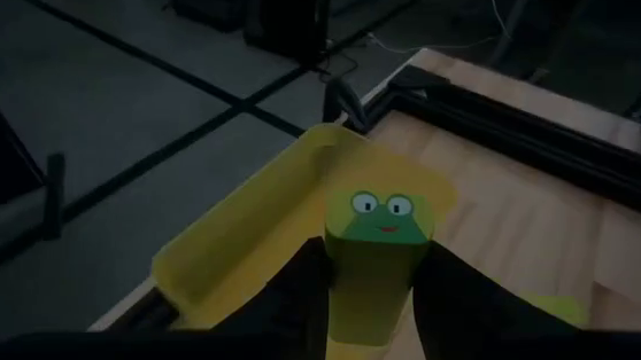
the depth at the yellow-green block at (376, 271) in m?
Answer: 0.09 m
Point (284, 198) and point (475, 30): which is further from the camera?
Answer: point (475, 30)
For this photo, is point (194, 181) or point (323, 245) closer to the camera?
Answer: point (323, 245)
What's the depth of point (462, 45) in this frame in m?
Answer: 2.40 m
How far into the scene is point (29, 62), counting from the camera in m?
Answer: 2.07 m
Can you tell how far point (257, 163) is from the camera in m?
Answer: 1.59 m
